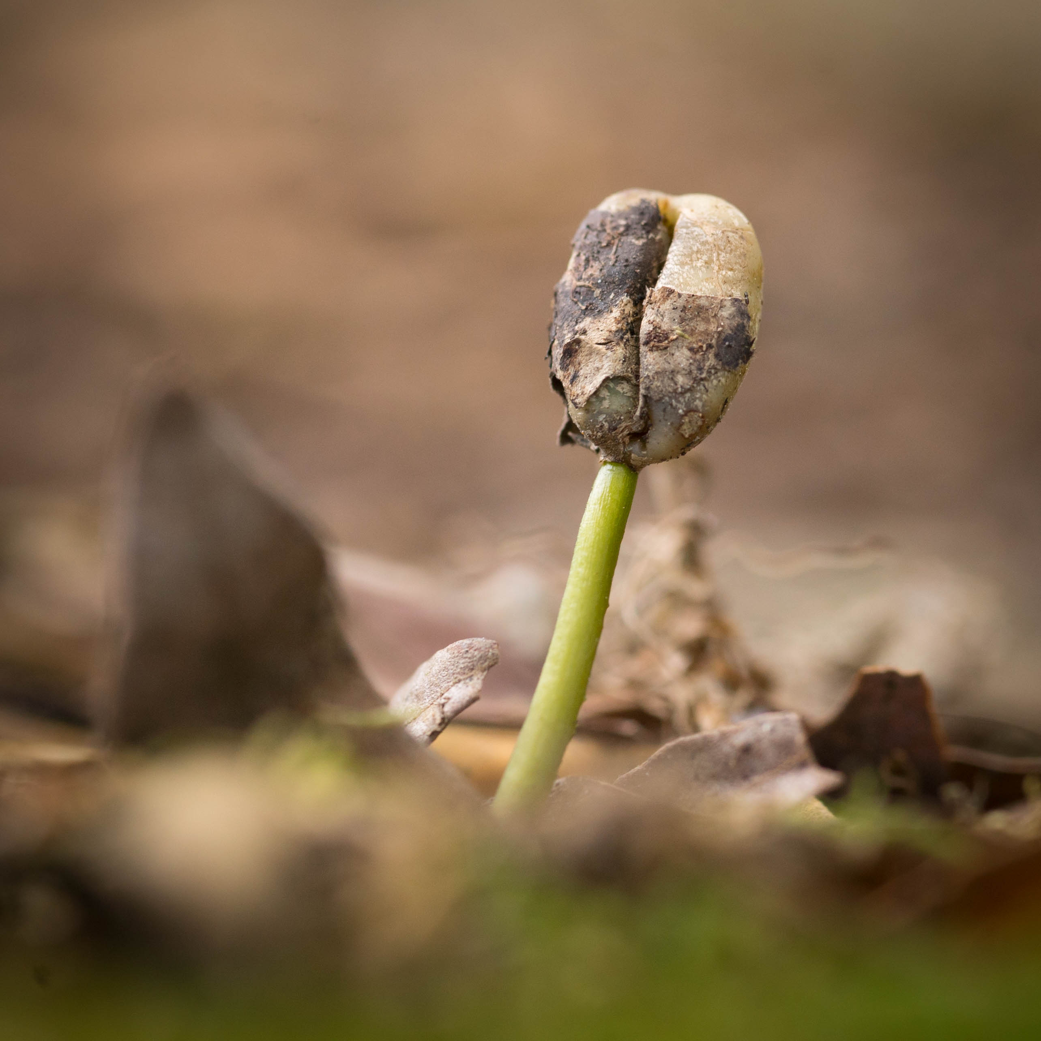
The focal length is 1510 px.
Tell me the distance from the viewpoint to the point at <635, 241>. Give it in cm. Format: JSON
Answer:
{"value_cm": 11.3}
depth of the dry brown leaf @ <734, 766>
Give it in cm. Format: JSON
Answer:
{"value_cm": 11.4}
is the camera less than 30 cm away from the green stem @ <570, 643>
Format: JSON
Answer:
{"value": true}
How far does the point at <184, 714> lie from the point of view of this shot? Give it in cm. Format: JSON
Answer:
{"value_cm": 11.1}
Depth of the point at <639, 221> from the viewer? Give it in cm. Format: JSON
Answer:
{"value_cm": 11.4}
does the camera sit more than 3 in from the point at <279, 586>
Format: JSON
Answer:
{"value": true}
